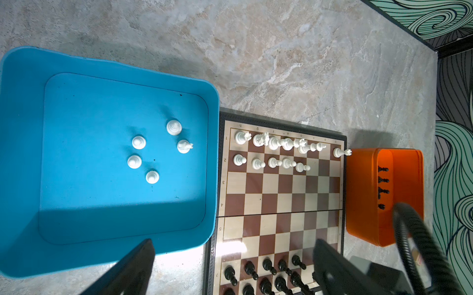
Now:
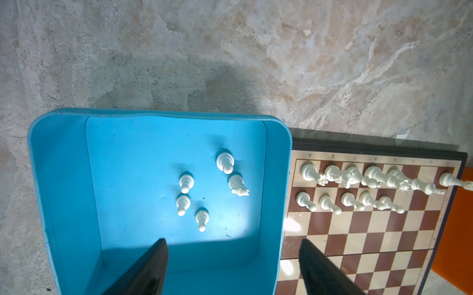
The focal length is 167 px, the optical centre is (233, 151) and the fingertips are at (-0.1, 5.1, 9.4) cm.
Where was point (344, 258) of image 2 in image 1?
[278, 217]
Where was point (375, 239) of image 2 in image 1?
[299, 199]
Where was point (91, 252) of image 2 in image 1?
[26, 212]
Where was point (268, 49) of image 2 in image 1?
[206, 52]
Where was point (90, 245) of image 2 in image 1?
[26, 203]
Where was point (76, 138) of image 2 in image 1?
[36, 89]
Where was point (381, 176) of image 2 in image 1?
[293, 144]
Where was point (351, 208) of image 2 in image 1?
[276, 170]
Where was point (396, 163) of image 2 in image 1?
[302, 138]
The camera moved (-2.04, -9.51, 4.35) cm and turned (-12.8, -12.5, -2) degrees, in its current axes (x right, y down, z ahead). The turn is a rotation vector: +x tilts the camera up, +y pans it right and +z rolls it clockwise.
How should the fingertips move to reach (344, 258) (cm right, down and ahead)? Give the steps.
In image 1: (278, 217)
Lens distortion: small
Without the rotation = (278, 217) rotated by (12.8, 12.5, 2) degrees = (314, 182)
Shift in y = 182 - 258 = -76 px
Pixels from centre = 182 - 151 = 31 px
Depth = (focal length * move down - pixels from centre * move ahead) / shift = (167 * (-9.51) - 31 * 4.35) / (-76) = (-1588.17 - 134.85) / (-76) = -1723.02 / (-76) = 22.7 cm
Right of the camera ~ 15.3 cm
Down from the camera ~ 13.8 cm
Offset = (right, down, depth) - fingertips = (15.3, 13.8, 22.7) - (-0.1, 5.1, 9.4) = (15.4, 8.7, 13.3) cm
If I closed now, would that point be between the fingertips? no
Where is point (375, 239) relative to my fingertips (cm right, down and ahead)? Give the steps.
In image 1: (299, 199)
Lens distortion: small
Without the rotation = (299, 199) rotated by (12.8, 12.5, 2) degrees = (341, 167)
Shift in y = 167 - 239 = -72 px
Pixels from centre = 167 - 151 = 16 px
Depth = (focal length * move down - pixels from centre * move ahead) / shift = (167 * (-9.51) - 16 * 4.35) / (-72) = (-1588.17 - 69.6) / (-72) = -1657.77 / (-72) = 23.0 cm
Right of the camera ~ 19.7 cm
Down from the camera ~ 11.4 cm
Offset = (right, down, depth) - fingertips = (19.7, 11.4, 23.0) - (-0.1, 5.1, 9.4) = (19.8, 6.3, 13.6) cm
If I closed now, would that point be between the fingertips? no
